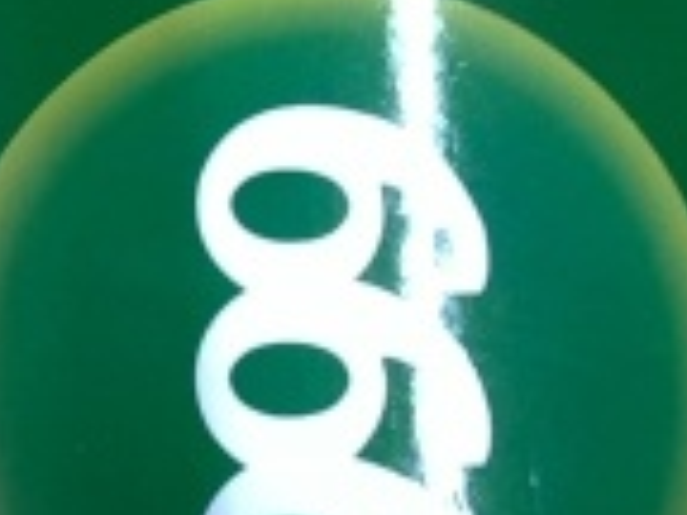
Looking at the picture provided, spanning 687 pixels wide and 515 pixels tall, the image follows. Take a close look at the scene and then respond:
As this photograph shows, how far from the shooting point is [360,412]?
6.2 cm

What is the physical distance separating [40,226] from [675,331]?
39mm

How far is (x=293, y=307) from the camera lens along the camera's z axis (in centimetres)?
6.2

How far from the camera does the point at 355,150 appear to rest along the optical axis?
64mm

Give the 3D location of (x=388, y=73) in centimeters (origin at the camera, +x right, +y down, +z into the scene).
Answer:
(0.2, -1.1, 6.5)

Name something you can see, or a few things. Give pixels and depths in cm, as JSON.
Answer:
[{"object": "yellow circle", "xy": [317, 383], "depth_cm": 6.1}]

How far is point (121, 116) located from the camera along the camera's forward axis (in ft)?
0.20

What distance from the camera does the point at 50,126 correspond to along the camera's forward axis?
0.06 metres

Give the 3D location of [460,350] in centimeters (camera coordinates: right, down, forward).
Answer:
(0.7, 0.6, 6.3)

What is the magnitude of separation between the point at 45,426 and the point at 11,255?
10mm

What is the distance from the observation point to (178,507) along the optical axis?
0.06m

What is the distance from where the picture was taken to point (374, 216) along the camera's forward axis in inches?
2.51

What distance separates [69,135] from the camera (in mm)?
61

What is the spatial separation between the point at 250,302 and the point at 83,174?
13mm
